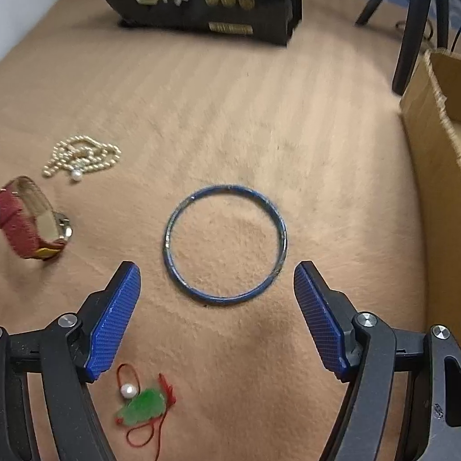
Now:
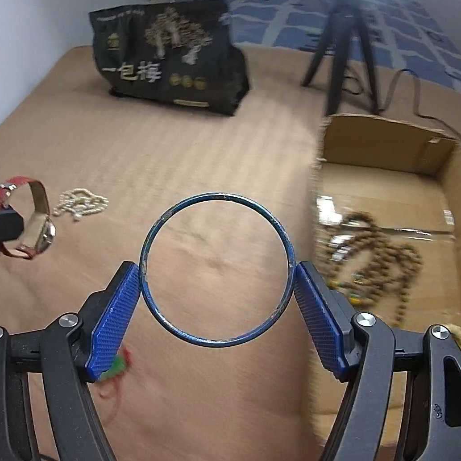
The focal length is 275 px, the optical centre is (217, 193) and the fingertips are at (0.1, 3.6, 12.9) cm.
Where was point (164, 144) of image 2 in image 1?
[199, 74]
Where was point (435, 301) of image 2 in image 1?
out of view
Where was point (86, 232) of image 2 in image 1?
[90, 198]
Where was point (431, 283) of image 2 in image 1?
out of view
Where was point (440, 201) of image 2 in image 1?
out of view
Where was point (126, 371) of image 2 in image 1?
[167, 411]
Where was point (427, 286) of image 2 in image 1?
out of view
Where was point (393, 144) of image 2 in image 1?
out of view
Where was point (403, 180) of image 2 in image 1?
out of view
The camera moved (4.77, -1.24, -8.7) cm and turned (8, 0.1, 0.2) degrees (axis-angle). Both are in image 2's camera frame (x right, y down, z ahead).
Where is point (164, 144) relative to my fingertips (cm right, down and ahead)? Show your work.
Match in image 1: (199, 74)
Lens distortion: small
Without the rotation = (199, 74) rotated by (-8, -0.1, -0.2) degrees = (199, 117)
Parallax in x = 199 - 164 = 35 px
Pixels from centre = 199 - 217 = -18 px
Depth = (focal length × move right - pixels from centre × move ahead) / parallax = (275 × 4.77 - (-18) × (-8.7)) / 35 = (1311.75 - 156.6) / 35 = 1155.15 / 35 = 33.0 cm
Right of the camera ≈ -6.4 cm
Down from the camera ≈ -6.0 cm
Offset = (right, down, depth) - fingertips = (-6.4, -6.0, 33.0) - (0.1, 3.6, 12.9) = (-6.5, -9.6, 20.1) cm
If I closed now, would that point be between the fingertips? no
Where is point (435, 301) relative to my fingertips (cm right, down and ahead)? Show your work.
Match in image 1: out of view, so can't triangulate
Estimated depth ≈ 17.3 cm
Right of the camera ≈ 19.5 cm
Down from the camera ≈ 9.6 cm
Offset = (right, down, depth) - fingertips = (19.5, 9.6, 17.3) - (0.1, 3.6, 12.9) = (19.4, 6.0, 4.4) cm
If I closed now, would that point be between the fingertips? no
